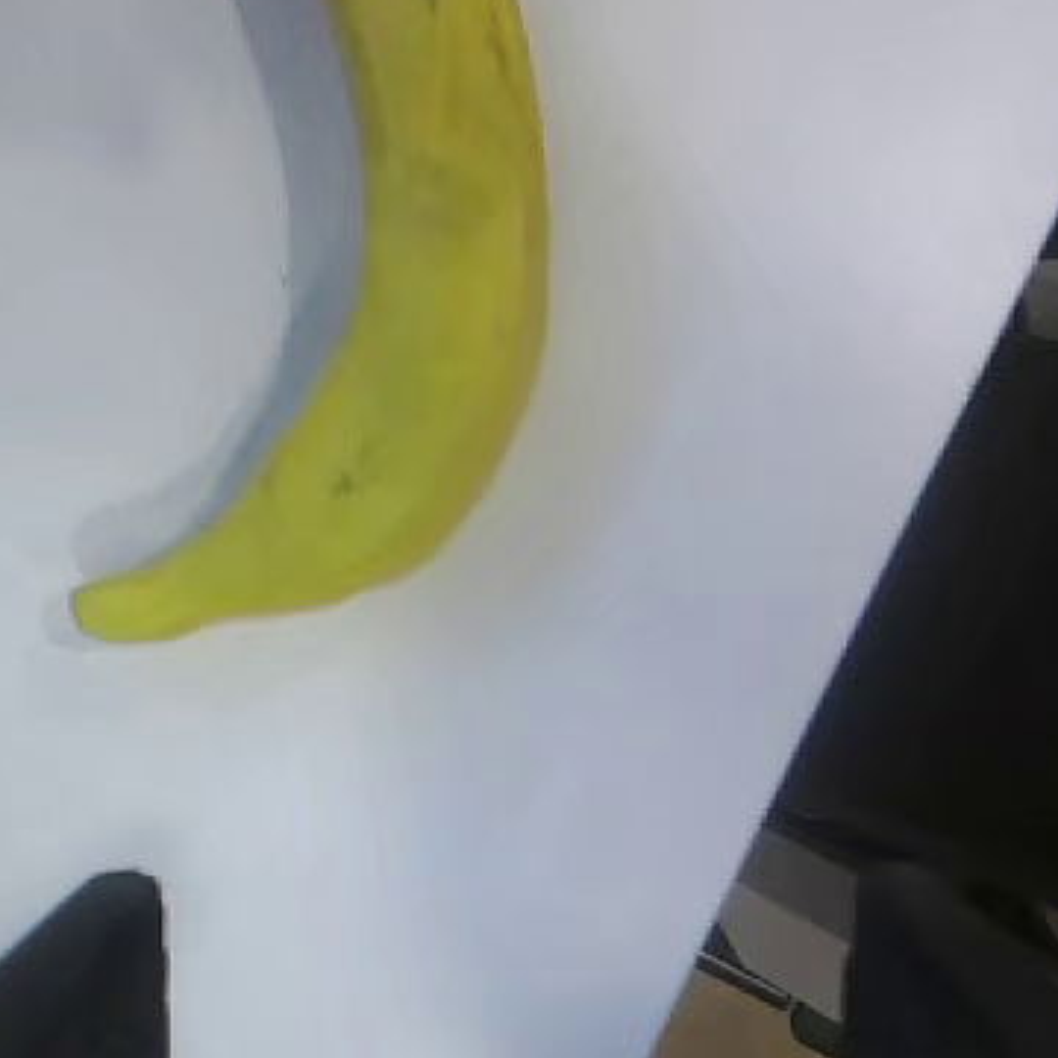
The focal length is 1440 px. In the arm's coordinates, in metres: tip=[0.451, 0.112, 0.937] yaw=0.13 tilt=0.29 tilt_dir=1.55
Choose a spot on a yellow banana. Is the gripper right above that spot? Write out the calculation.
Yellow banana: pixel (412, 318)
Where the gripper would land: (460, 679)
Offset right in the picture ≈ -0.009 m
Offset up in the picture ≈ 0.067 m
Picture right, in the arm's axes = (cos(yaw), sin(yaw)) = (cos(0.13), sin(0.13)) = (0.992, 0.130)
Picture up, in the arm's axes = (-sin(yaw), cos(yaw)) = (-0.130, 0.992)
Move = offset right × picture right + offset up × picture up = -0.009 × (0.992, 0.130) + 0.067 × (-0.130, 0.992) = (-0.018, 0.065) m
New position = tip + move = (0.451, 0.112) + (-0.018, 0.065) = (0.433, 0.177) m
Length of the move = √((-0.018)² + 0.065²) = 0.067 m
Lined up (within 0.02 m)? 0.067 ≥ 0.02, so no
